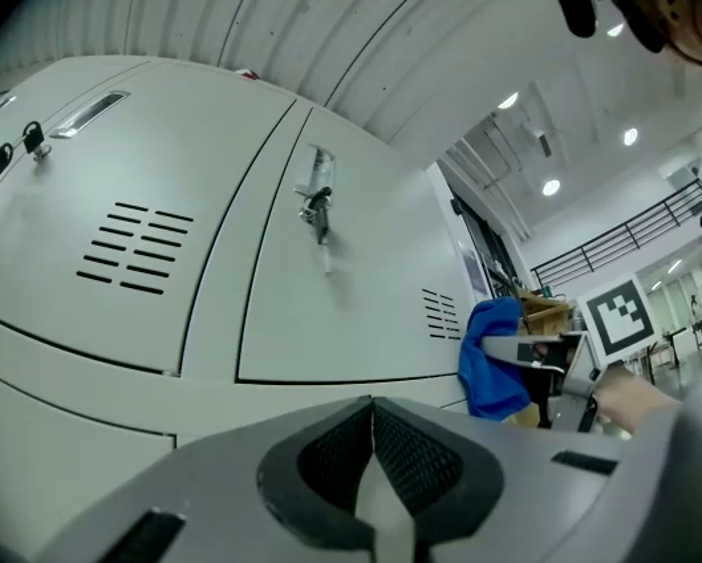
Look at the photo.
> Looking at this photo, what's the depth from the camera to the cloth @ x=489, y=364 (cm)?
~19.5 cm
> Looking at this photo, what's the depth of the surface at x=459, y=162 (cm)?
~343.2 cm
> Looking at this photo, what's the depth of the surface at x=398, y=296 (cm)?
~19.8 cm
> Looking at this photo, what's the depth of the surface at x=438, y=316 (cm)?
~22.1 cm
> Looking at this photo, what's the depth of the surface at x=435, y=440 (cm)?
~4.3 cm
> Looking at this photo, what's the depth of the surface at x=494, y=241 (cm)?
~408.8 cm
